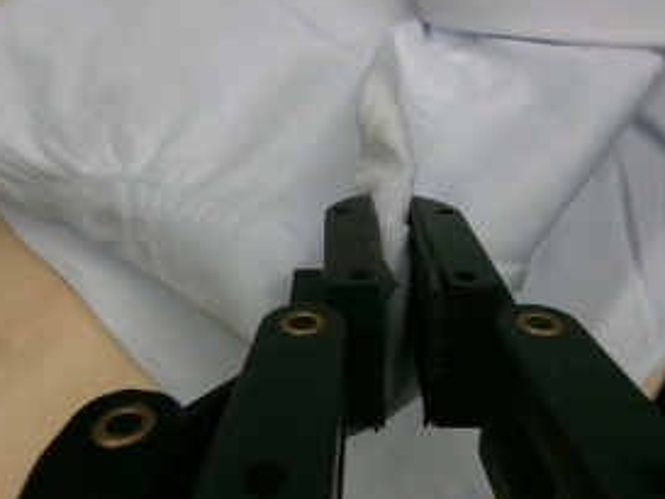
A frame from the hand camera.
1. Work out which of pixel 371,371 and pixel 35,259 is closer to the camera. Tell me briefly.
Of pixel 35,259 and pixel 371,371, the one nearer the lens is pixel 371,371.
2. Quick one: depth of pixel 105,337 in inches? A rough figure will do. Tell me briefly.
From where the picture was taken, pixel 105,337 is about 7 inches away.
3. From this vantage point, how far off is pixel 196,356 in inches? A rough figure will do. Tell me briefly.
Pixel 196,356 sits 7 inches from the camera.
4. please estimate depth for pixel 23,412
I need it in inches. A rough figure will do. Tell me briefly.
Measured from the camera, pixel 23,412 is 7 inches away.
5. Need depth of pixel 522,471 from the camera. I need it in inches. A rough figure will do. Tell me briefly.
Measured from the camera, pixel 522,471 is 3 inches away.
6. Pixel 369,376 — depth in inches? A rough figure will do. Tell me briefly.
Looking through the camera, pixel 369,376 is about 3 inches away.
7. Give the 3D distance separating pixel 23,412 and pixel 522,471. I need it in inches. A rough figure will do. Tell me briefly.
Measured point to point, pixel 23,412 and pixel 522,471 are 6 inches apart.
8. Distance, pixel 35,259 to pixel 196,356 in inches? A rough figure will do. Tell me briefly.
Going straight from pixel 35,259 to pixel 196,356 covers 3 inches.
